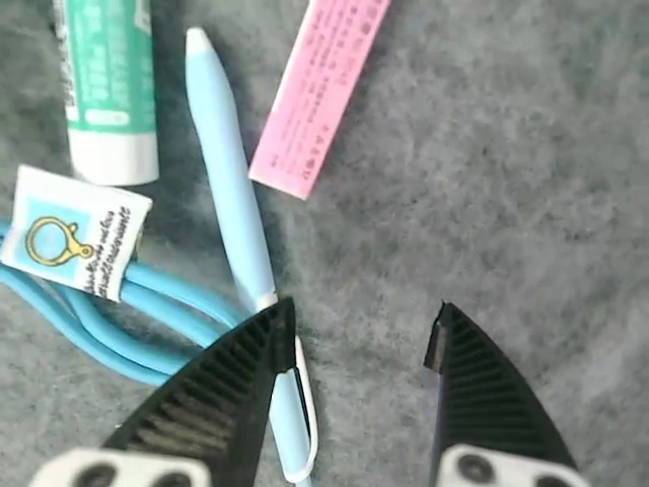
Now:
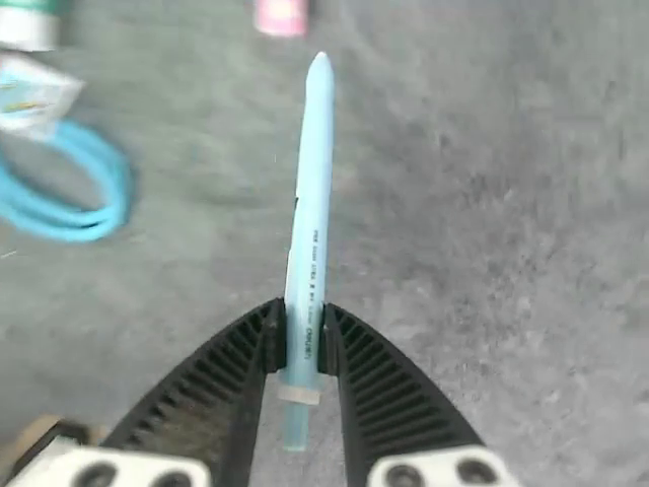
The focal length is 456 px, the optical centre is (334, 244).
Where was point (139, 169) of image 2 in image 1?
hidden
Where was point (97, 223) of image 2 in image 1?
hidden
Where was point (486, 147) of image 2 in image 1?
out of view
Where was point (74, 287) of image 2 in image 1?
hidden
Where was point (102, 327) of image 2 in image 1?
out of view
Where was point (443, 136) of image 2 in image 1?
out of view
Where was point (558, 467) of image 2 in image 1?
out of view
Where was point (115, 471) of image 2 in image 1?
on the gripper
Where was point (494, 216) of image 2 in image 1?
out of view
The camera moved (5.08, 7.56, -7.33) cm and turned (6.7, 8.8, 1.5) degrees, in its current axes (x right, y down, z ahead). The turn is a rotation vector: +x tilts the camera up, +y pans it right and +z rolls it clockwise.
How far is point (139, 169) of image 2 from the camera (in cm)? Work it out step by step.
Same point in image 1: hidden, so can't triangulate
Estimated depth ≈ 20.6 cm
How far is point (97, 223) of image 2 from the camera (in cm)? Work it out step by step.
Same point in image 1: hidden, so can't triangulate
Estimated depth ≈ 20.4 cm
